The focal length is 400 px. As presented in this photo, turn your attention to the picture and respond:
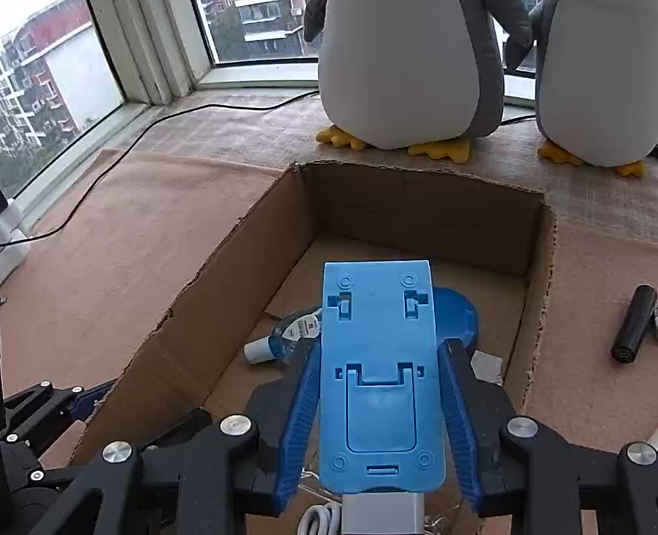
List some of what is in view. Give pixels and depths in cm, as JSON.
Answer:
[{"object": "open cardboard box", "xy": [422, 210], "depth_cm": 24.1}, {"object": "black tube", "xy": [635, 325], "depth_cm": 18.2}, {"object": "blue plastic phone stand", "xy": [380, 374], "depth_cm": 11.5}]

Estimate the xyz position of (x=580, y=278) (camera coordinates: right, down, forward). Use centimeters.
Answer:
(16.4, 0.9, 22.8)

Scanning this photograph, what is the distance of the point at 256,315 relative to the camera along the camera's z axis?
25.9 cm

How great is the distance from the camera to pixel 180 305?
0.677ft

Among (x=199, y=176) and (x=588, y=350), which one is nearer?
(x=588, y=350)

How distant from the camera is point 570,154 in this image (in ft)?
0.98

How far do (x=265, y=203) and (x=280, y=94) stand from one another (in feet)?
1.05

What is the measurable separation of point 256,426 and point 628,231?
11.69 inches

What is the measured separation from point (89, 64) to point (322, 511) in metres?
0.66

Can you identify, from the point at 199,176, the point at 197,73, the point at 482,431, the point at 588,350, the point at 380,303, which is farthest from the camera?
the point at 197,73

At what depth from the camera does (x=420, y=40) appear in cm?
27.6

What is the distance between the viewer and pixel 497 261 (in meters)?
0.23

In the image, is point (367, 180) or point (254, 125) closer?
point (367, 180)

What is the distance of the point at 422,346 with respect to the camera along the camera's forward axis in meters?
0.12

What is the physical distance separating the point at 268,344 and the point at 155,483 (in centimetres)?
16.2

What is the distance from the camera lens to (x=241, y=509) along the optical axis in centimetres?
6.6

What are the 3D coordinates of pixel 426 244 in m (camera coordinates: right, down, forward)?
(0.063, -0.014, 0.256)

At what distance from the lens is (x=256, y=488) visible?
0.222 ft
